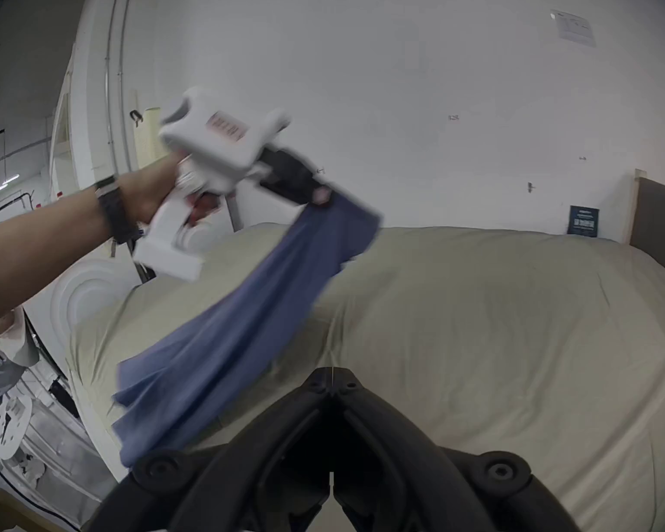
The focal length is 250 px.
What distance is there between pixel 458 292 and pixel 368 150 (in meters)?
0.780

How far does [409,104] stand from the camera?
2.808ft

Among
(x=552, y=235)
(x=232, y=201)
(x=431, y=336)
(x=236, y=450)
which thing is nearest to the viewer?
(x=236, y=450)

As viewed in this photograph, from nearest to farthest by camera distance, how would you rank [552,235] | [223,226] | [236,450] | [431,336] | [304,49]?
[236,450]
[431,336]
[552,235]
[304,49]
[223,226]

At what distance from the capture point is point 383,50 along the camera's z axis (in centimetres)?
77.7

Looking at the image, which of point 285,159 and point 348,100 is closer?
point 285,159

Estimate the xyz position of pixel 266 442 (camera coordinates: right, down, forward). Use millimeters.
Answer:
(-19, 50, 57)

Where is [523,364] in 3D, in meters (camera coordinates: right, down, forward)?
(0.313, 0.163, 0.302)

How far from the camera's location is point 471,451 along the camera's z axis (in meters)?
0.214

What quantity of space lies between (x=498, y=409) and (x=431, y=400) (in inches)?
4.01

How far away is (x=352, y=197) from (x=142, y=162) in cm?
125.4

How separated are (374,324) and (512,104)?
1.015 m

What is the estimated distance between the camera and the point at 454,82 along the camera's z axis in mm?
734

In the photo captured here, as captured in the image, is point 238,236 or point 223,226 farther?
point 223,226

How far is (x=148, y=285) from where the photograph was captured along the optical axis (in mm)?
786

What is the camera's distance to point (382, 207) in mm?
1110

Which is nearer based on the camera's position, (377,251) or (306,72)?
(377,251)

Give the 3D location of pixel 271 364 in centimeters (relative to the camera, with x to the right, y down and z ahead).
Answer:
(-10.8, 17.4, 40.6)

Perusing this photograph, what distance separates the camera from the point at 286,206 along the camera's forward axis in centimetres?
133.5

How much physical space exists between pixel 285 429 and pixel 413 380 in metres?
0.329

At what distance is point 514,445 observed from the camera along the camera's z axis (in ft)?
0.649

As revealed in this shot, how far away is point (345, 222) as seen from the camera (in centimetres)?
33.9

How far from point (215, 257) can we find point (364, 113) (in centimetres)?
89.6
